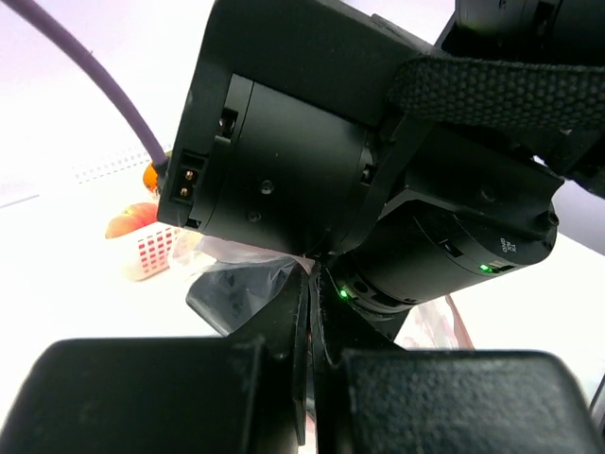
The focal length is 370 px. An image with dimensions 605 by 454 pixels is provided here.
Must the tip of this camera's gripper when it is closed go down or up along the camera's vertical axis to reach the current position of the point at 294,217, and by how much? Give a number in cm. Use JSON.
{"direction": "up", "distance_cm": 2.2}

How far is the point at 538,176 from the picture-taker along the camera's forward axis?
0.112 meters

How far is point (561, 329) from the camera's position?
0.453 metres

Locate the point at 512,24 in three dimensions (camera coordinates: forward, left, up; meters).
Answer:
(0.096, -0.054, 0.053)

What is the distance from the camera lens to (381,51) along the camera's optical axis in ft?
0.266

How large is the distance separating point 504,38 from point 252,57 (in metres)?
0.071

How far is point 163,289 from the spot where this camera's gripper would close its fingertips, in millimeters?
355

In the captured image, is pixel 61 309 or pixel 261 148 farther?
pixel 61 309

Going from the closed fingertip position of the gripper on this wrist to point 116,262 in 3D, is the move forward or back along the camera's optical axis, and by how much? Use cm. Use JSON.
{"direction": "forward", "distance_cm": 25.0}

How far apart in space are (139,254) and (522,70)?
0.411 metres

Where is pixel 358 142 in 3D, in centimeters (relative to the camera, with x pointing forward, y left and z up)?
(9.2, -1.3, 2.1)

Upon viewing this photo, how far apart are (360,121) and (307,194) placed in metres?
0.022

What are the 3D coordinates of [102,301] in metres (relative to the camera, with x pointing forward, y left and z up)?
(0.433, 0.242, -0.087)

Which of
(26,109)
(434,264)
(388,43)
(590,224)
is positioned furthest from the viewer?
(590,224)

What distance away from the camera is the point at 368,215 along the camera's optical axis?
0.329 feet

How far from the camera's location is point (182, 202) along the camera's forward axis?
9.4cm

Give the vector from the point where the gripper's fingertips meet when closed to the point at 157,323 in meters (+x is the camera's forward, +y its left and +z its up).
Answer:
(0.266, 0.171, -0.090)

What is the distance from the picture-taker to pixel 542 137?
9.9cm

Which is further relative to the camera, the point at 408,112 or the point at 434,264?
the point at 434,264

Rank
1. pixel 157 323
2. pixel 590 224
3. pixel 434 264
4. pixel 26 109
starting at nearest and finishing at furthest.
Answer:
1. pixel 434 264
2. pixel 157 323
3. pixel 26 109
4. pixel 590 224

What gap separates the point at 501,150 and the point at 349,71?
5.4cm

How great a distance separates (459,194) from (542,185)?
0.109 feet

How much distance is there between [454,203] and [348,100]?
41mm

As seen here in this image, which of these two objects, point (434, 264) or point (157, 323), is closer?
point (434, 264)

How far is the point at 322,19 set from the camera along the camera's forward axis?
76 mm

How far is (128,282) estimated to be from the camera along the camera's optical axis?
0.457 meters

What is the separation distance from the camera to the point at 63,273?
458 mm
